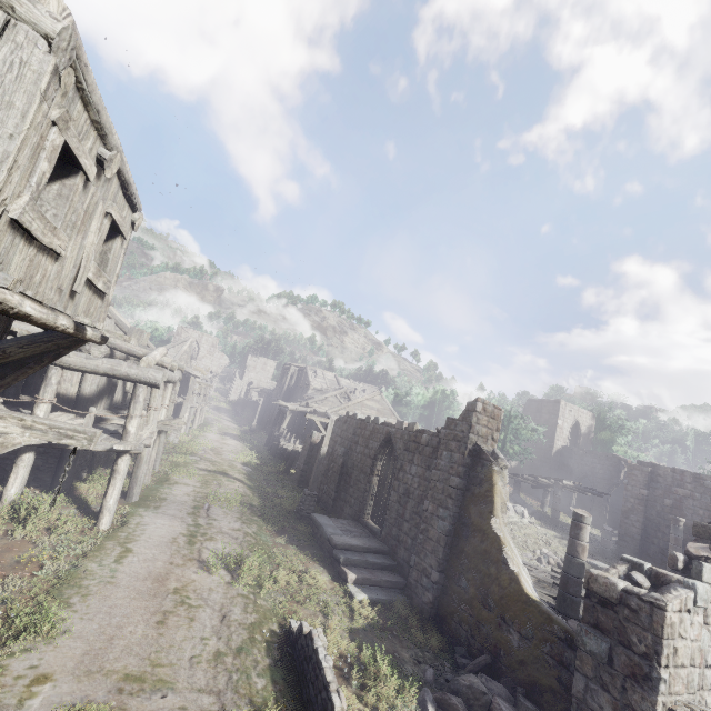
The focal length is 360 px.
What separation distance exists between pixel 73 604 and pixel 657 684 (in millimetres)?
10861

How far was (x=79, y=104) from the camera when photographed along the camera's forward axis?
4547 millimetres

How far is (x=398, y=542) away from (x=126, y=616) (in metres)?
8.97

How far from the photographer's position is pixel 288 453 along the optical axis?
1110 inches

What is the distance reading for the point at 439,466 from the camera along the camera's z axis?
1232 cm

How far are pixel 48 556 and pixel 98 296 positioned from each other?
22.2ft

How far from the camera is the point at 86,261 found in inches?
230

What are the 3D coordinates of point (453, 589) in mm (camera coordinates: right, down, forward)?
(2891, 6876, 10453)

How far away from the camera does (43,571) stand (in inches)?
317

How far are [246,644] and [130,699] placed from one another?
2.30 metres

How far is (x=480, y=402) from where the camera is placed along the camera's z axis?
11.8m

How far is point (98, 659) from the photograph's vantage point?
6164 mm

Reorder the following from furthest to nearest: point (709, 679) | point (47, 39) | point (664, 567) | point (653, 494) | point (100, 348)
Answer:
point (653, 494) → point (664, 567) → point (100, 348) → point (709, 679) → point (47, 39)

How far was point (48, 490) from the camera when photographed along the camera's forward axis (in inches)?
476

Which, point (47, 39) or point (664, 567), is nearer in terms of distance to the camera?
point (47, 39)

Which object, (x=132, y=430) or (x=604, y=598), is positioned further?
(x=132, y=430)

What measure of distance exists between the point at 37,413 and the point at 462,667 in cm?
1356

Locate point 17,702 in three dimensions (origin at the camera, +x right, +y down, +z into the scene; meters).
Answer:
(-4.91, 5.04, 5.16)

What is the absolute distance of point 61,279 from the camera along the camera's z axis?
531 cm

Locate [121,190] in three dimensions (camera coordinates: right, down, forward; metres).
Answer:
(-4.43, -3.13, 6.74)

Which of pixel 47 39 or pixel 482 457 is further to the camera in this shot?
pixel 482 457

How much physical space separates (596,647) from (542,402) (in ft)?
117

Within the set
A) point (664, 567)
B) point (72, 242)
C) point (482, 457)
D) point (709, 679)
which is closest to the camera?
point (72, 242)
